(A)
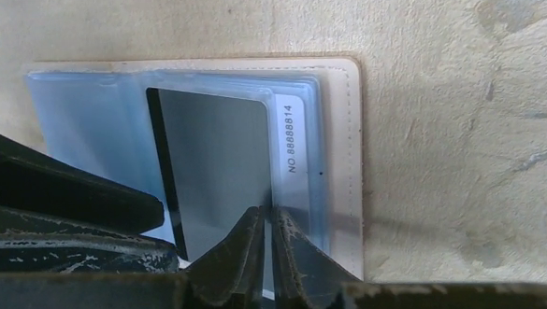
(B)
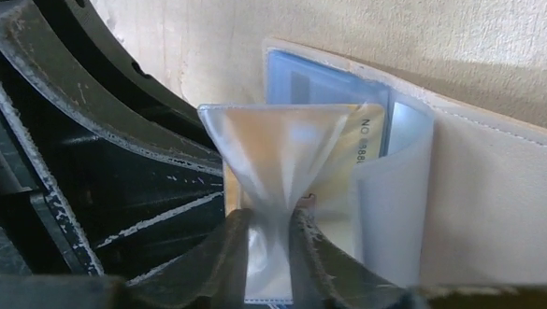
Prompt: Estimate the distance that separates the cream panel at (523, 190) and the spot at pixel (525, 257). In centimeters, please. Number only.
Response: 2.3

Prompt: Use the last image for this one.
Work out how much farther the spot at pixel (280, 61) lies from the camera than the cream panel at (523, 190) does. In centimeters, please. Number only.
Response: 6.3

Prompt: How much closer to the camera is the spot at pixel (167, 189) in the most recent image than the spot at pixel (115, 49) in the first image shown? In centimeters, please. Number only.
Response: 2.2

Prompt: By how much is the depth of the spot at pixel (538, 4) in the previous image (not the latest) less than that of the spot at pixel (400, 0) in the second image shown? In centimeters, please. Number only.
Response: 3.3

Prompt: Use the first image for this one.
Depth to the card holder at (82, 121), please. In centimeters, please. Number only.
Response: 18.2

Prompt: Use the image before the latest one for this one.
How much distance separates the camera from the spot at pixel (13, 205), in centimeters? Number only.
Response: 14.6

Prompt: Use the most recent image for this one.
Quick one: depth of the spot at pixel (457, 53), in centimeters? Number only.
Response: 12.5

